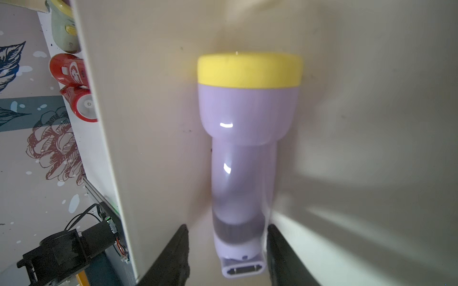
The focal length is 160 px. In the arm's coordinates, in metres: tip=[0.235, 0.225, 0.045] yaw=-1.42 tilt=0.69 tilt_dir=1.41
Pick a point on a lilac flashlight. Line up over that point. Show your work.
Lilac flashlight: at (245, 138)
Spot straight below the gripper: (228, 233)
Gap right in the image ≈ 0.014 m
Gap up in the image ≈ 0.058 m
Image right, in the arm's axes = (cos(yaw), sin(yaw)) = (cos(-1.42), sin(-1.42)) = (0.150, -0.989)
Image up, in the arm's axes = (-sin(yaw), cos(yaw)) = (0.989, 0.150)
Move = gap right * image right + gap up * image up = 0.014 * (0.150, -0.989) + 0.058 * (0.989, 0.150) = (0.059, -0.005) m
New position = tip + move = (0.235, 0.225) + (0.059, -0.005) = (0.294, 0.220) m
Length of the move = sqrt(0.059^2 + (-0.005)^2) = 0.059 m
Already lined up (within 0.02 m)? 0.059 >= 0.02, so no
